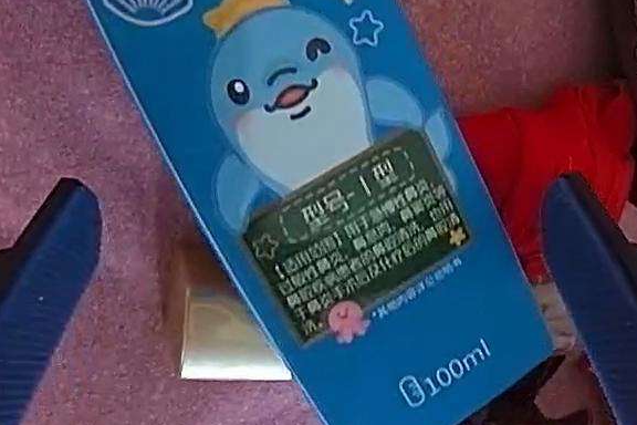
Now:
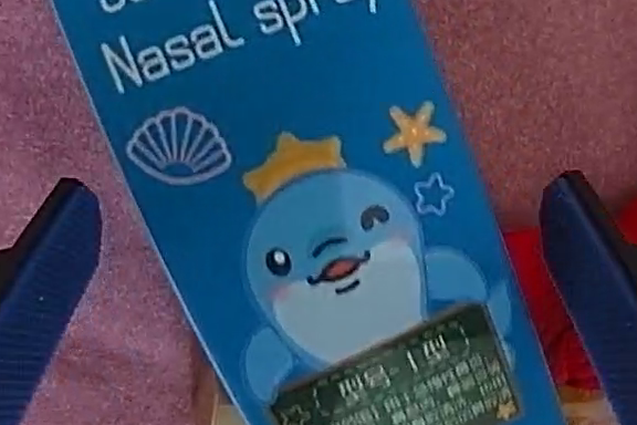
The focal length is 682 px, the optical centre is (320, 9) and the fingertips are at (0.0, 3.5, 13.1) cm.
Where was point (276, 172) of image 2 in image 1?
[231, 11]
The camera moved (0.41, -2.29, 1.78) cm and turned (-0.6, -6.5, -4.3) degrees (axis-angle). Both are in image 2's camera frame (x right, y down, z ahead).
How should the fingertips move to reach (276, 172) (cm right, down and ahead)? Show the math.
Same point in image 1: (231, 11)
Lens distortion: small
With the camera's turn undone = (231, 11) rotated by (0.6, 6.5, 4.3) degrees = (309, 0)
Disparity in y = 0 - 172 = -172 px
Pixels from centre = 0 - 9 = -9 px
Depth = (focal length * move down - pixels from centre * move ahead) / disparity = (682 * (-2.29) - (-9) * 1.78) / (-172) = (-1561.78 - (-16.02)) / (-172) = -1545.76 / (-172) = 9.0 cm
Right of the camera = (x - centre x) * depth / focal length = (276 - 320) * 9.0 / 682 = -0.6 cm
Down from the camera = (y - centre y) * depth / focal length = (172 - 9) * 9.0 / 682 = 2.2 cm
Offset = (right, down, depth) - fingertips = (-0.6, 2.2, 9.0) - (0.0, 3.5, 13.1) = (-0.6, -1.3, -4.1) cm
Between the fingers? no
